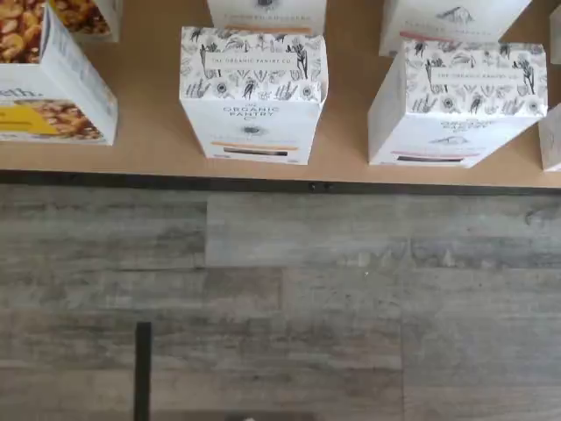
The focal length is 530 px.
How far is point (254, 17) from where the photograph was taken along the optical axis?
556 millimetres

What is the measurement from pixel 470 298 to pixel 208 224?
1.136ft

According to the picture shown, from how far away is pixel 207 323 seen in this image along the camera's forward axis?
0.657 metres

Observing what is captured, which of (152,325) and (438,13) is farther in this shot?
(152,325)

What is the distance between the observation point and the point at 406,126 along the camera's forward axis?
0.477 metres

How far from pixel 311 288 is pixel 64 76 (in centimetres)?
37.0

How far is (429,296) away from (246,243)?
0.241 meters

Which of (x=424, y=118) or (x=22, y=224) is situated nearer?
(x=424, y=118)

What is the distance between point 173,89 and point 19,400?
41.5 cm

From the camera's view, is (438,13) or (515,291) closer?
(438,13)

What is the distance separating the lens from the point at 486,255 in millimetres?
681

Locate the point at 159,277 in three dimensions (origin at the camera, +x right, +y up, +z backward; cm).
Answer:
(-16.1, -7.2, -66.6)

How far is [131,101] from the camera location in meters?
0.627

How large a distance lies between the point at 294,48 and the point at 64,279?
0.420m

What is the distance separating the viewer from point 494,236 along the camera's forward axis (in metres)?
0.685

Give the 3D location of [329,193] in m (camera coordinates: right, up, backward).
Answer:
(0.054, 0.035, -0.687)

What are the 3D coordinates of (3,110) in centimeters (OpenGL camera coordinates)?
(-27.2, 10.5, -50.9)

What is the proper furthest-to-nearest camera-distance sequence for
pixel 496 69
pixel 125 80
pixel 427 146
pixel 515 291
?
pixel 515 291 → pixel 125 80 → pixel 427 146 → pixel 496 69

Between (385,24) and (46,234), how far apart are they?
1.603 feet

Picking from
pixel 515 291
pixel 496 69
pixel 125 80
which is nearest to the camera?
pixel 496 69

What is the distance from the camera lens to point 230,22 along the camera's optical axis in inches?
22.35

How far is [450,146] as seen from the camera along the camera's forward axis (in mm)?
532

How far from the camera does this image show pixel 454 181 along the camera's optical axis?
625 millimetres
